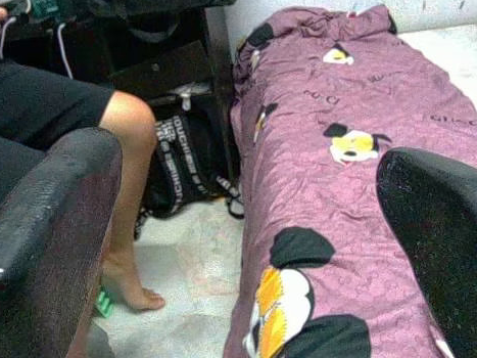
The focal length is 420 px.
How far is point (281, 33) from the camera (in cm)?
138.6
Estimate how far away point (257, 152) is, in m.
0.92
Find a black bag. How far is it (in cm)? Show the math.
Location: (188, 162)
Endpoints: (192, 109), (192, 202)
Size in the image = 202 - 109 = 93 px
Physical size: about 29.4 cm
Distance = focal length * physical size / size in the image = 420 * 29.4 / 93 = 132.8 cm
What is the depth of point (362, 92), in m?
0.98
